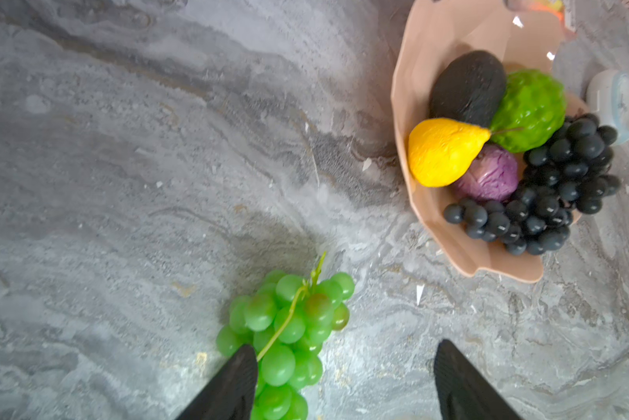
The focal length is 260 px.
Relative to the gripper's fingertips, the bumpy lime-green ball near (528, 118) is positioned 0.165 metres right, 0.049 metres up and 0.176 metres forward.
Relative to the gripper's fingertips, the glossy fruit bowl near (455, 25) is positioned 0.104 metres right, 0.118 metres up and 0.220 metres forward.
Relative to the gripper's fingertips, the black avocado near (468, 90) is positioned 0.108 metres right, 0.070 metres up and 0.178 metres forward.
